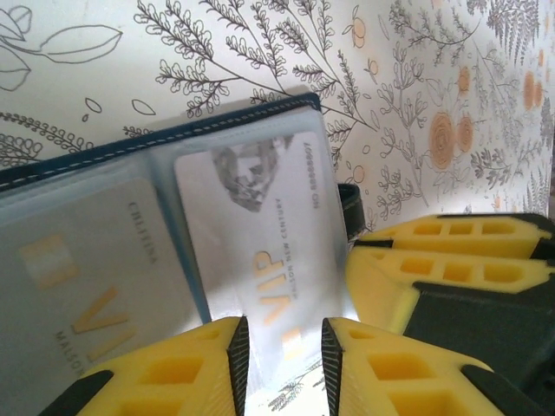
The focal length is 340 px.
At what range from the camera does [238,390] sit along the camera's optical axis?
0.079 meters

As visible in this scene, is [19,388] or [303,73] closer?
[19,388]

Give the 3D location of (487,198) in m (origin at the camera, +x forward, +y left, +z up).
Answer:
(0.298, -0.185, 0.009)

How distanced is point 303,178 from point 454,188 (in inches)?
7.13

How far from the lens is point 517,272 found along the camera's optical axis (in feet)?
0.314

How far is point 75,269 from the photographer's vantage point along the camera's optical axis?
0.256 feet

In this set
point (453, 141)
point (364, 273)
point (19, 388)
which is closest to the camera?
point (19, 388)

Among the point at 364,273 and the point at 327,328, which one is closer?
the point at 327,328

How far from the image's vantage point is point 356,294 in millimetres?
128

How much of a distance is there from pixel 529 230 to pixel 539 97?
37.7 centimetres

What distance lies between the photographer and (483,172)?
286mm

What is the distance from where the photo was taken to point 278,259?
112 mm

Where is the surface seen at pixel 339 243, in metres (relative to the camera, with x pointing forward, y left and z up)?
(0.135, -0.024, -0.014)

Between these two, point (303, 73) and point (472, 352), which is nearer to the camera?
point (472, 352)

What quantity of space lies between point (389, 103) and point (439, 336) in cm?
12.7

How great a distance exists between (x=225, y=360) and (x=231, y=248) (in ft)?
0.124

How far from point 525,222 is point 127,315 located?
0.440 ft

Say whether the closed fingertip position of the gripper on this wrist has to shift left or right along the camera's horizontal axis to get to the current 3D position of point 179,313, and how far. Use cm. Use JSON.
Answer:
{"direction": "left", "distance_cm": 2.9}

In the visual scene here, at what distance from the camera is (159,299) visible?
8.7 centimetres

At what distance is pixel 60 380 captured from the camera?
7.5cm

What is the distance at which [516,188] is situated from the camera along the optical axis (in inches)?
13.97

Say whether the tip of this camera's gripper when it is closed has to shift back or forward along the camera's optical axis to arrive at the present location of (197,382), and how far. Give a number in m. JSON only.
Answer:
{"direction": "back", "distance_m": 0.034}

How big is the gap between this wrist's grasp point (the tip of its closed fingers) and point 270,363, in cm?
3.2

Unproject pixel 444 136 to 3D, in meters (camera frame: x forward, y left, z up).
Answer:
(0.231, -0.113, 0.050)

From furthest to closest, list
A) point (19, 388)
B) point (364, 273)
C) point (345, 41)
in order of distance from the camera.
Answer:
point (345, 41) > point (364, 273) > point (19, 388)

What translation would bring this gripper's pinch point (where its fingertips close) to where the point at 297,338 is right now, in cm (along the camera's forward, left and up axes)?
(3.2, -0.5, -1.4)

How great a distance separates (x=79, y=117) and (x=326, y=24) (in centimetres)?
10.8
